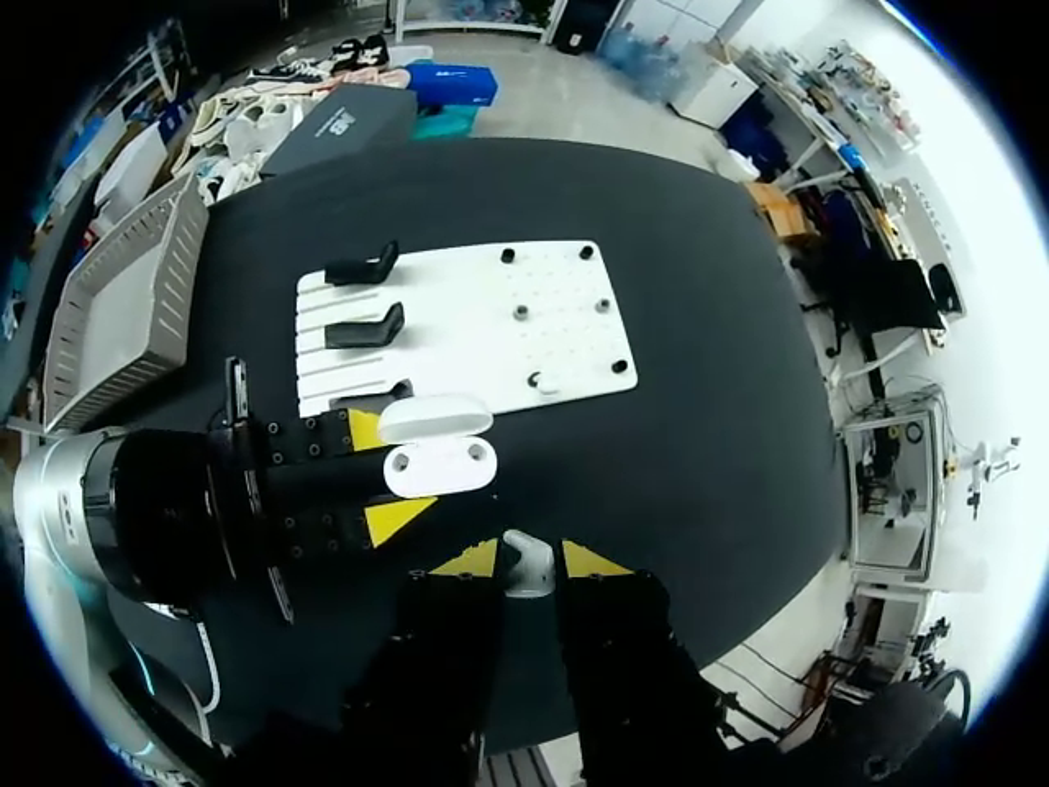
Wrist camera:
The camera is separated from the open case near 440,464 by 14 centimeters.
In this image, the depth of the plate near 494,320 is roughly 29 centimeters.
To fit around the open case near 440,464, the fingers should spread 4 centimeters.
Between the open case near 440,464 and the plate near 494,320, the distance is 18 centimeters.
